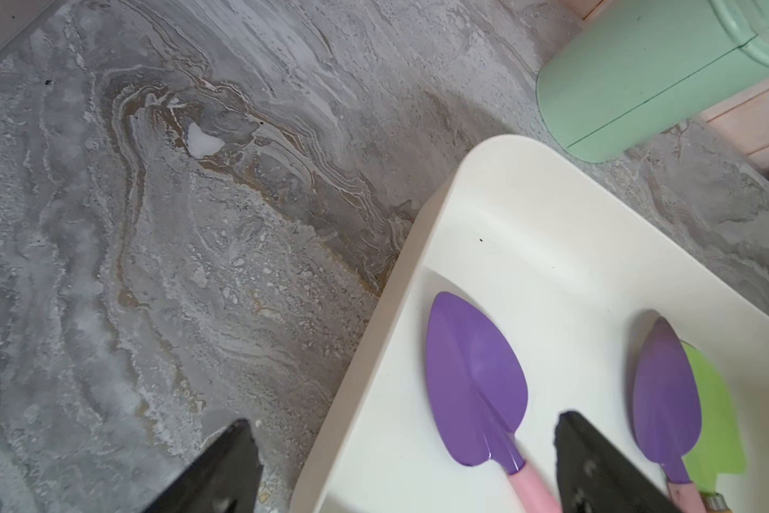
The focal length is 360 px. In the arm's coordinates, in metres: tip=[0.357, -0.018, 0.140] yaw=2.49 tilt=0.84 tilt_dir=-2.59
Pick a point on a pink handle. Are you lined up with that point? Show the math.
Pink handle: at (540, 502)
Where the gripper would land if lowered vertically: (326, 383)
Offset right in the image ≈ 0.130 m
Offset up in the image ≈ -0.067 m
Image right, in the arm's axes = (cos(yaw), sin(yaw)) = (cos(2.49), sin(2.49)) = (-0.795, 0.606)
Image up, in the arm's axes = (-sin(yaw), cos(yaw)) = (-0.606, -0.795)
Move = offset right * image right + offset up * image up = 0.130 * (-0.795, 0.606) + (-0.067) * (-0.606, -0.795) = (-0.063, 0.132) m
New position = tip + move = (0.357, -0.018) + (-0.063, 0.132) = (0.294, 0.114) m
Distance to move = sqrt((-0.063)^2 + 0.132^2) = 0.146 m
Lined up (within 0.02 m)? 0.146 >= 0.02, so no
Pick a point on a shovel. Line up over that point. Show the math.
Shovel: at (475, 374)
Where the gripper would land if lowered vertically: (326, 383)
Offset right in the image ≈ 0.088 m
Offset up in the image ≈ 0.003 m
Image right, in the arm's axes = (cos(yaw), sin(yaw)) = (cos(2.49), sin(2.49)) = (-0.795, 0.606)
Image up, in the arm's axes = (-sin(yaw), cos(yaw)) = (-0.606, -0.795)
Move = offset right * image right + offset up * image up = 0.088 * (-0.795, 0.606) + 0.003 * (-0.606, -0.795) = (-0.072, 0.051) m
New position = tip + move = (0.357, -0.018) + (-0.072, 0.051) = (0.285, 0.033) m
Distance to move = sqrt((-0.072)^2 + 0.051^2) = 0.088 m
Lined up before moving (within 0.02 m)? 0.088 >= 0.02, so no
